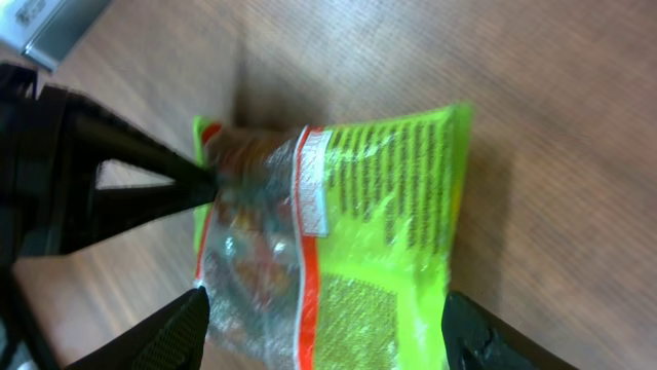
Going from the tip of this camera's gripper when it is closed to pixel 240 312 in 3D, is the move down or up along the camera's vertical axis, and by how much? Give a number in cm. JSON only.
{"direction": "down", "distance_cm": 3.5}

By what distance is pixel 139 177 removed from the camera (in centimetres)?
24.8

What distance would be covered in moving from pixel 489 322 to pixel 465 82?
0.345 ft

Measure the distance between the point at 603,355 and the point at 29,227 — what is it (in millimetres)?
233

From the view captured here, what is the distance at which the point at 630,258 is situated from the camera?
120 millimetres

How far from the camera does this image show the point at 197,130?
0.197m

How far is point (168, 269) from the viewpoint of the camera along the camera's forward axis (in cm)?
23.8

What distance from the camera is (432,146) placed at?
12.5 centimetres

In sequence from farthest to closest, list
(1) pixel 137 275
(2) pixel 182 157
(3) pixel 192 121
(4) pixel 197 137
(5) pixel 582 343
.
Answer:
(1) pixel 137 275 → (3) pixel 192 121 → (4) pixel 197 137 → (2) pixel 182 157 → (5) pixel 582 343

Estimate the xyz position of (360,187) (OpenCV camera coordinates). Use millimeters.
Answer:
(15, 1, 140)

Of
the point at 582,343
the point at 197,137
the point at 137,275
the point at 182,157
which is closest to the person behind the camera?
the point at 582,343

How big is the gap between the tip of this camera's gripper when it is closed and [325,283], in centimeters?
6.3

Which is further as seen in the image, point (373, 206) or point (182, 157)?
point (182, 157)

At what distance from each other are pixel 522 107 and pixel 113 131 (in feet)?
0.579

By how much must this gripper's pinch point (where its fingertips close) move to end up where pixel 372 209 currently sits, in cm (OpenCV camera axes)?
(2.0, -2.4, 4.4)

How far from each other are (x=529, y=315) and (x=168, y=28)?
265 mm

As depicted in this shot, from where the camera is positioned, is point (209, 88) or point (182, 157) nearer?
point (182, 157)

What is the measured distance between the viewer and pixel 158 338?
0.068m

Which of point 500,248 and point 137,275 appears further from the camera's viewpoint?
point 137,275

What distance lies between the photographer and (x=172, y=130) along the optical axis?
22.9cm

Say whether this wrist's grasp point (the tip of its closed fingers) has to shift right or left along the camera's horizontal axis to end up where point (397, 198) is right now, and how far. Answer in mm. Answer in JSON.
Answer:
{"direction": "right", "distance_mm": 29}

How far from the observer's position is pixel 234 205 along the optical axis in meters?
0.178

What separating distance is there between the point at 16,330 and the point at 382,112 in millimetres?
406

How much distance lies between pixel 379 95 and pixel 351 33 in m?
0.035

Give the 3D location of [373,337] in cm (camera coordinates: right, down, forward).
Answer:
(2.1, 6.9, 14.9)

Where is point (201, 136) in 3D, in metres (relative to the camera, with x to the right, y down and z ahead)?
(-0.072, -0.028, 0.194)

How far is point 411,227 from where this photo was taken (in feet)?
0.437
